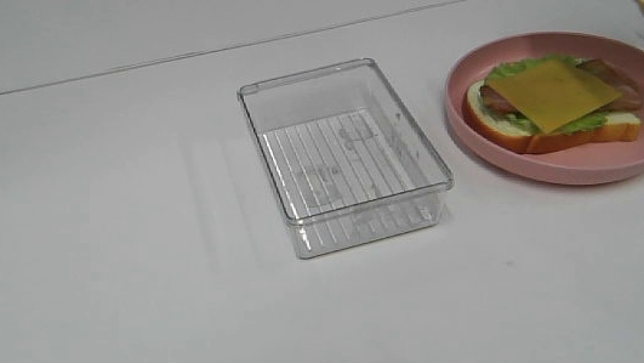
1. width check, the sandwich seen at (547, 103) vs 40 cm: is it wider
no
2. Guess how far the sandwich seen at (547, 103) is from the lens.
The depth is 53.3 cm.
